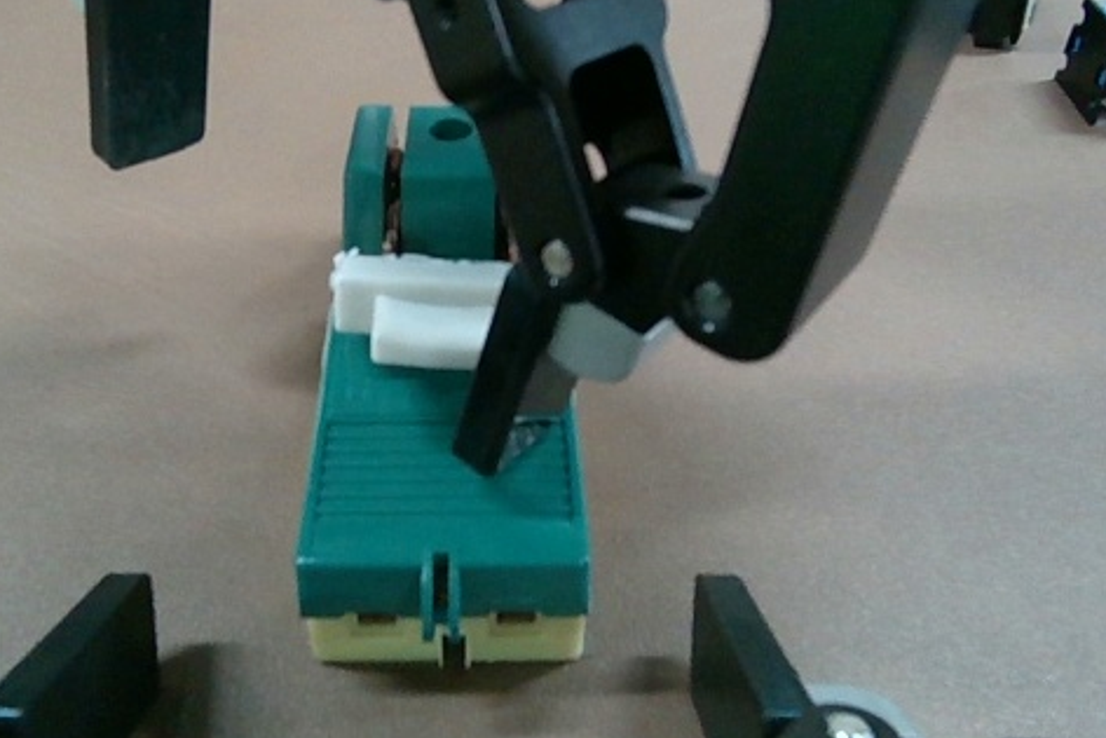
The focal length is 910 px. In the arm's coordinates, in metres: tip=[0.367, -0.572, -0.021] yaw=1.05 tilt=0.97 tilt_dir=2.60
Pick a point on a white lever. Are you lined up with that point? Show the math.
White lever: pixel (420, 310)
Going straight down, the gripper lands at: (425, 629)
Offset right in the picture ≈ 0.001 m
Offset up in the picture ≈ 0.022 m
Picture right, in the arm's axes = (cos(yaw), sin(yaw)) = (cos(1.05), sin(1.05)) = (0.498, 0.867)
Picture up, in the arm's axes = (-sin(yaw), cos(yaw)) = (-0.867, 0.498)
Move = offset right × picture right + offset up × picture up = 0.001 × (0.498, 0.867) + 0.022 × (-0.867, 0.498) = (-0.019, 0.012) m
New position = tip + move = (0.367, -0.572) + (-0.019, 0.012) = (0.348, -0.560) m
Distance to move = √((-0.019)² + 0.012²) = 0.022 m
Lined up (within 0.02 m)? 0.022 ≥ 0.02, so no
